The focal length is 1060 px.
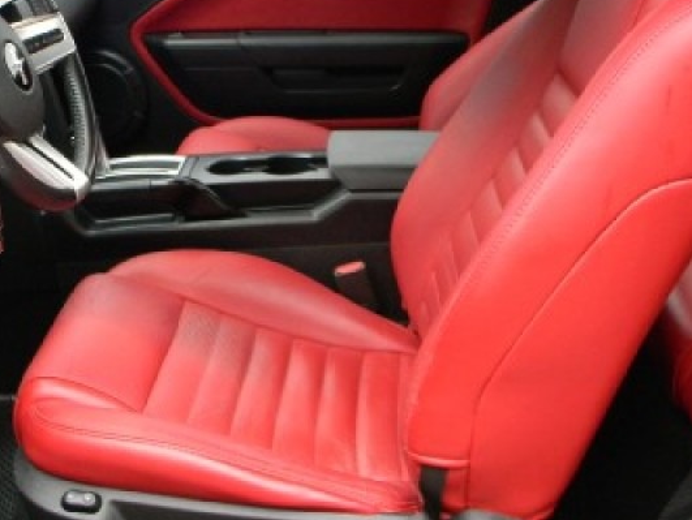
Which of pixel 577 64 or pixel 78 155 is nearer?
pixel 577 64

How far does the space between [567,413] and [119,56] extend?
1899 mm

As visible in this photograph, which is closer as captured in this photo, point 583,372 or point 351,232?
point 583,372

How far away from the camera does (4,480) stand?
187 centimetres

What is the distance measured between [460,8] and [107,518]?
181cm

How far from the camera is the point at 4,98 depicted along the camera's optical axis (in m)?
1.41

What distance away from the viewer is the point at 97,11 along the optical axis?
2.70m

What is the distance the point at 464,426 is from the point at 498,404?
0.05 m

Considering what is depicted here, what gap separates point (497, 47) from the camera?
5.91 ft

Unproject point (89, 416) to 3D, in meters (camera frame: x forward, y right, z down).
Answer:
(1.31, -0.32, 0.19)

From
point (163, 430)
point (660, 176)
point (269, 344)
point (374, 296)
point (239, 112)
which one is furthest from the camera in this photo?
point (239, 112)

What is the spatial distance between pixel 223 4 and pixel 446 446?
178cm

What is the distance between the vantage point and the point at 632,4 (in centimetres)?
124

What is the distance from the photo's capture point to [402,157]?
1.97 meters

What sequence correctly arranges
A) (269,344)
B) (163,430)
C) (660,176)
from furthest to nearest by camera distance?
(269,344) > (163,430) > (660,176)

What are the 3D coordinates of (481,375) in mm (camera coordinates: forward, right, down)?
(1167, 141, 121)

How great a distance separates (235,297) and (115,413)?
0.39 metres

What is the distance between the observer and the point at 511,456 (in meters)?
1.21

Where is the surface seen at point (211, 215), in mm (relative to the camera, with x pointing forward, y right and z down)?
(2048, -260, -86)

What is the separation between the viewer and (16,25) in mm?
1650

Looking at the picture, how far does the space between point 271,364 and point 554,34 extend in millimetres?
618

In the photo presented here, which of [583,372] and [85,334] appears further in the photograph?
[85,334]

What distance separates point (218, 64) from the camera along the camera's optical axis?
2.74 m
